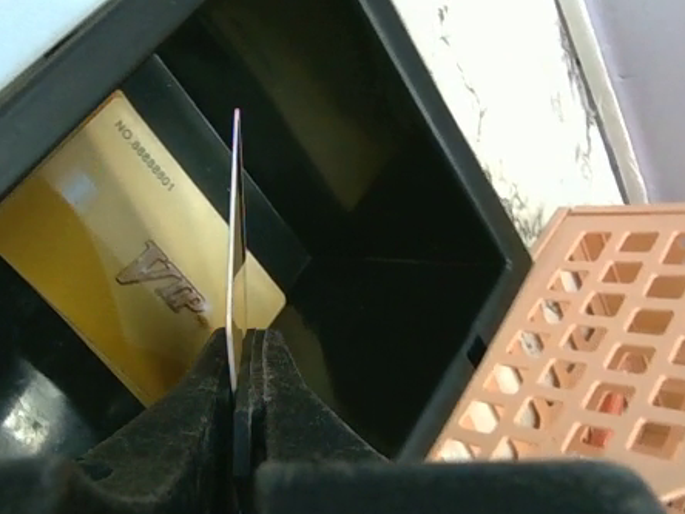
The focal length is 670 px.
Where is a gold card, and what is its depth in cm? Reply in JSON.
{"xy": [105, 229], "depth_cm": 18.2}
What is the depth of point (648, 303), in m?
0.262
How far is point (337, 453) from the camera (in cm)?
8.0
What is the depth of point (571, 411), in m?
0.243
